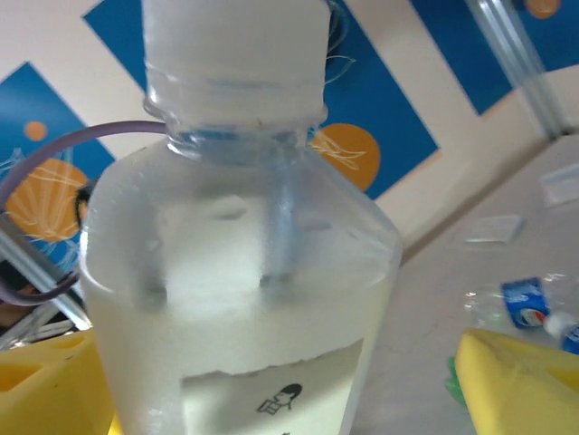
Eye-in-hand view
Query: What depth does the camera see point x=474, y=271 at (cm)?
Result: 58.1 cm
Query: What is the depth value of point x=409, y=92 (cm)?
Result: 72.7 cm
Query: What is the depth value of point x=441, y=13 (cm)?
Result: 70.4 cm
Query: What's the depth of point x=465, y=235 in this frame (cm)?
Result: 67.4 cm
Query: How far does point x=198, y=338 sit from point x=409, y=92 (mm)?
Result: 769 mm
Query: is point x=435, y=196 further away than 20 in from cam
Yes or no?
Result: yes
